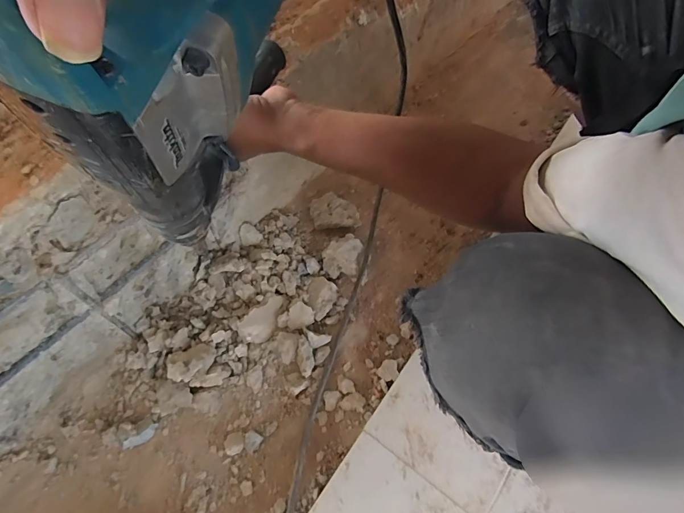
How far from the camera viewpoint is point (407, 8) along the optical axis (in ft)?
2.194

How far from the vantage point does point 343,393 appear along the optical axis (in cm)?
53.0

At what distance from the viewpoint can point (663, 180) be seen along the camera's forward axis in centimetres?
18.4

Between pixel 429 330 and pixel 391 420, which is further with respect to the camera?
pixel 391 420

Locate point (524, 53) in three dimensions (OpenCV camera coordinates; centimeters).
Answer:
(43.6, -48.7, 91.9)

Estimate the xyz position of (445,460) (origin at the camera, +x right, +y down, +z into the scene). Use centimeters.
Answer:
(12.7, 24.9, 47.0)

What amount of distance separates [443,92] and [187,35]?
2.519 feet

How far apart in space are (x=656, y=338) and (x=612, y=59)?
1.167ft

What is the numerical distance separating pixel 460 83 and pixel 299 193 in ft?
1.551

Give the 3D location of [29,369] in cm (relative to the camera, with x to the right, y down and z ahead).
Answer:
(-36.8, 13.4, 45.2)

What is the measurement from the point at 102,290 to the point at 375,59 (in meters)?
0.558

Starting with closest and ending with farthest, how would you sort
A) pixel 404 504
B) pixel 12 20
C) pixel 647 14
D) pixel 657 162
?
pixel 12 20 < pixel 657 162 < pixel 647 14 < pixel 404 504

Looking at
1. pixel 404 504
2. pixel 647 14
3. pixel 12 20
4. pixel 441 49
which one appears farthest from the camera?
pixel 441 49

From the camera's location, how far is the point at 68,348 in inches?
19.23

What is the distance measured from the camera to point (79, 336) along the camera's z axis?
490mm

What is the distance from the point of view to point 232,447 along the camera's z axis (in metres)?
0.493

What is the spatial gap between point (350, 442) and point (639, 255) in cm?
41.5

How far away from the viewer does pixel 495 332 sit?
0.190 metres

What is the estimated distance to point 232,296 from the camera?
0.582 meters

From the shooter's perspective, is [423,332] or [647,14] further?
[647,14]

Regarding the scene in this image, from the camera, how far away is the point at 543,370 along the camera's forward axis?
174 mm

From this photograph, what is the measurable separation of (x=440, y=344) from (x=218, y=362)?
405 millimetres
